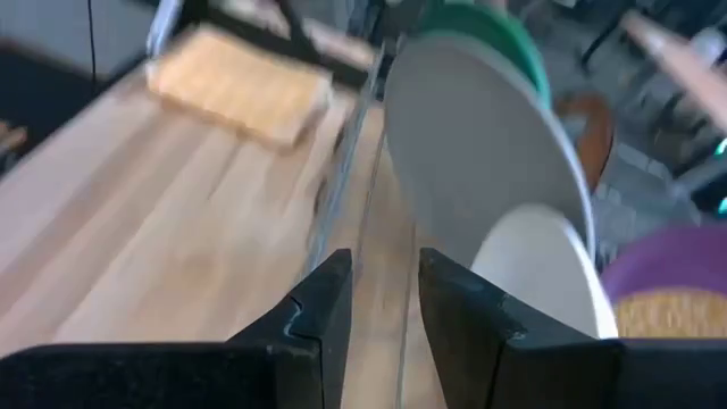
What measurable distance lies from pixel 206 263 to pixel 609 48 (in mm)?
4560

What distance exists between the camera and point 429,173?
0.41m

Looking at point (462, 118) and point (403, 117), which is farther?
point (403, 117)

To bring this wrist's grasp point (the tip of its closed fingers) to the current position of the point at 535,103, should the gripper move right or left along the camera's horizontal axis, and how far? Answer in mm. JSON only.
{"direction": "right", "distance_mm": 96}

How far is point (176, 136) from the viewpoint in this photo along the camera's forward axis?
0.48 metres

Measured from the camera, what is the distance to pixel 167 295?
1.152 feet

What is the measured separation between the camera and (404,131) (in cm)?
40.7

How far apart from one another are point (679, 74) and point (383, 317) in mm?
2887

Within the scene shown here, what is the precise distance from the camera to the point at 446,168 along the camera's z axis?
37.8 centimetres

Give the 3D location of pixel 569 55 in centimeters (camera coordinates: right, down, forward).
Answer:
(221.8, -157.9, 393.7)

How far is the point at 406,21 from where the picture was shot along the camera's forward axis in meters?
0.57

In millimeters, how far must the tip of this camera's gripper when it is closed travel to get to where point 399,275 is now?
354

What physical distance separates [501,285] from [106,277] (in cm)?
36.2

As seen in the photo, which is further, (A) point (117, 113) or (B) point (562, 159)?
(A) point (117, 113)

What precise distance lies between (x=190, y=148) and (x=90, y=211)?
138 mm

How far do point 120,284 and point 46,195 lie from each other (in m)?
0.13

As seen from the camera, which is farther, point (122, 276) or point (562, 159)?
point (122, 276)

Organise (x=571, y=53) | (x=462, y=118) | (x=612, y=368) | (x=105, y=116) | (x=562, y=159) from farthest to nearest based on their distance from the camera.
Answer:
(x=571, y=53), (x=105, y=116), (x=462, y=118), (x=562, y=159), (x=612, y=368)

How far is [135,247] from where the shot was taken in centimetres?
37.0

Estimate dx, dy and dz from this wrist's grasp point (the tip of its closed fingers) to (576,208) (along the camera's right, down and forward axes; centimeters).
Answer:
(12.1, -1.5, 11.8)

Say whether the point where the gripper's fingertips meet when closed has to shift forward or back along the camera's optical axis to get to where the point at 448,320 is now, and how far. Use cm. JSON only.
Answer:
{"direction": "back", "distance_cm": 2.8}

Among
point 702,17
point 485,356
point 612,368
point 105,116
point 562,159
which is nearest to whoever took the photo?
point 612,368

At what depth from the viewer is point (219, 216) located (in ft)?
1.40

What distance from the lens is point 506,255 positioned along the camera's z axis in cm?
31.1

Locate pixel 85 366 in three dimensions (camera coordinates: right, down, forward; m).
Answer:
(-0.026, 0.015, 0.034)

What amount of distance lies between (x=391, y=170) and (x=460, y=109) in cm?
27.1

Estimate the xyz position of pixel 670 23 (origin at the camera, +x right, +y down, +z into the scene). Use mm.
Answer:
(2685, -1560, 3201)
